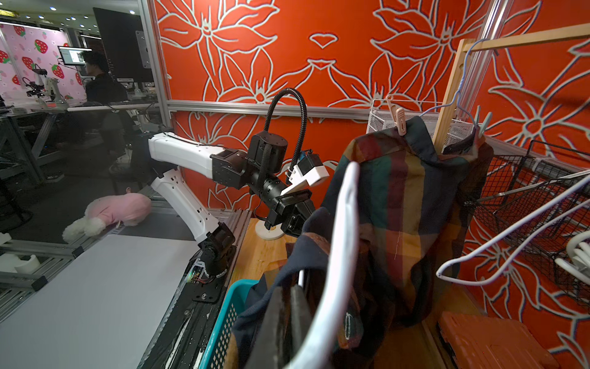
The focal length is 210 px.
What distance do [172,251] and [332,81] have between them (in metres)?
0.766

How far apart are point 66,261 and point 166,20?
2.547ft

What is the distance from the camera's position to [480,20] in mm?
608

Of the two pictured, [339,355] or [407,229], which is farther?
[407,229]

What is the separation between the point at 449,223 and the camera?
523 mm

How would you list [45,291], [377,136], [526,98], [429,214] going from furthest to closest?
[45,291] → [526,98] → [429,214] → [377,136]

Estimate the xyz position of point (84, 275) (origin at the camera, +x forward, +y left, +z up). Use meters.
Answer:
(0.611, 0.603, -0.263)

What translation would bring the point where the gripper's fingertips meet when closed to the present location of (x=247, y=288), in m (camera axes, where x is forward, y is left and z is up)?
(0.400, 0.100, -0.193)

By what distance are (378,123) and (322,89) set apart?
0.220 metres

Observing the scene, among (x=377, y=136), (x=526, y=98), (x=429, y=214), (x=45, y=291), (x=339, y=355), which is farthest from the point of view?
(x=45, y=291)

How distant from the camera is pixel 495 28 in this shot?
0.589 metres

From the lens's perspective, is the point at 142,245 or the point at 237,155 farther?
the point at 142,245

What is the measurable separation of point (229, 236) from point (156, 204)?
1.776 ft

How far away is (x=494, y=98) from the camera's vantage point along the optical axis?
59.3 centimetres

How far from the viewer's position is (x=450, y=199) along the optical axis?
1.512 feet

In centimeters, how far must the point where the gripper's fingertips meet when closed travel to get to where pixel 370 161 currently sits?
39.0

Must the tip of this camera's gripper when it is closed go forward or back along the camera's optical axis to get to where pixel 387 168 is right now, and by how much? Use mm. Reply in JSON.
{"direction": "forward", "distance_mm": 337}

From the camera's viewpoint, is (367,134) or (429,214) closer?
(367,134)

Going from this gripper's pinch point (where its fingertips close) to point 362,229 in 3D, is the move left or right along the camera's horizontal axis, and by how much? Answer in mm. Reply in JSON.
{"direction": "right", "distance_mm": 166}

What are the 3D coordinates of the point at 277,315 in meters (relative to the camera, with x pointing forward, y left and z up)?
(0.076, 0.004, -0.046)

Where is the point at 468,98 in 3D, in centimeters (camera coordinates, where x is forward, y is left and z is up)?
(66.7, -58.2, 24.5)

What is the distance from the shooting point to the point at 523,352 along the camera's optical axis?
1.431 feet

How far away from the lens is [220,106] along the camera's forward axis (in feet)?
2.409

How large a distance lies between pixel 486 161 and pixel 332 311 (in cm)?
62.3

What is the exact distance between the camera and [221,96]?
29.00 inches

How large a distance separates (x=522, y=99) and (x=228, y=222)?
0.968 meters

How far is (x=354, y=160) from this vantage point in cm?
42.8
